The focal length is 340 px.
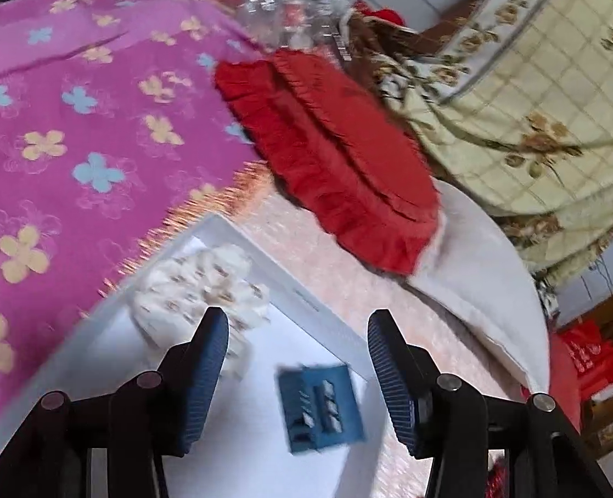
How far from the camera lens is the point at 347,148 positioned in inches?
14.14

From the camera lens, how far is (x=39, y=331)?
0.480ft

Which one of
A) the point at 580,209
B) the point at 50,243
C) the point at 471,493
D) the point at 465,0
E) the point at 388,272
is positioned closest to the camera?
the point at 471,493

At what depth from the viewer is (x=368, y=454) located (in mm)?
221

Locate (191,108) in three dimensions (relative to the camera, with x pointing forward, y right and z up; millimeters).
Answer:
(341, -129, 157)

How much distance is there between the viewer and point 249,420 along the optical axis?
202 millimetres

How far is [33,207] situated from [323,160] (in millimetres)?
282

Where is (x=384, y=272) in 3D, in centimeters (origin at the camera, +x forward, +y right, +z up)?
(41.8, 9.8, -3.0)

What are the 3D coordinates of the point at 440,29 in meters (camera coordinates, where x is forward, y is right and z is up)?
(0.681, 0.350, 0.556)

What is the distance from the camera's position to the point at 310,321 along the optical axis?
27.4 cm

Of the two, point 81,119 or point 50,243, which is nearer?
point 50,243

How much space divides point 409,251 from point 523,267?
0.999 feet

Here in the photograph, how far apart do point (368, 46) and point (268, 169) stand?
0.590 m

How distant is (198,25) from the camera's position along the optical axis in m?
0.417

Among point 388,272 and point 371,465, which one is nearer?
point 371,465

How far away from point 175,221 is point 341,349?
17.5cm

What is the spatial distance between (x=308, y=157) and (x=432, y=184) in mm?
209

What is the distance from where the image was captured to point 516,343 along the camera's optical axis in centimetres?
44.6

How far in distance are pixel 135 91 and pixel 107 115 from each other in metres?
0.058

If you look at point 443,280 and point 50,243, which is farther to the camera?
point 443,280

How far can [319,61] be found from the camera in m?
0.452

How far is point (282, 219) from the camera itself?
0.341 m

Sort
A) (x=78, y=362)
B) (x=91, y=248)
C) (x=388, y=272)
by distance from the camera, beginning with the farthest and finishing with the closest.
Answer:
(x=388, y=272) > (x=91, y=248) > (x=78, y=362)
